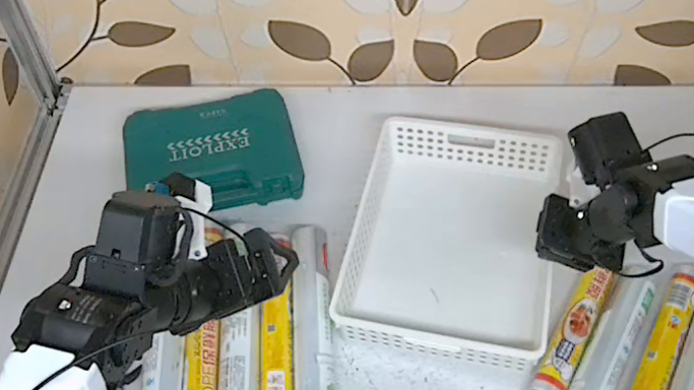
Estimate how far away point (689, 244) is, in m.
0.638
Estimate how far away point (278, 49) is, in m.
1.210
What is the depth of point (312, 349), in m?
0.904
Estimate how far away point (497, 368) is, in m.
0.898
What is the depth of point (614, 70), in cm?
124.3
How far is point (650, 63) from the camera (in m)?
1.234
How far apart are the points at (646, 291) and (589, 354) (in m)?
0.118
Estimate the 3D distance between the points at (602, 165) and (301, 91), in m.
0.600
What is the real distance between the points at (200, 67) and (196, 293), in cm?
64.0
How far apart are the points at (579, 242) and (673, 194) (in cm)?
18.4
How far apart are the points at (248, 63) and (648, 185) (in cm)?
73.9
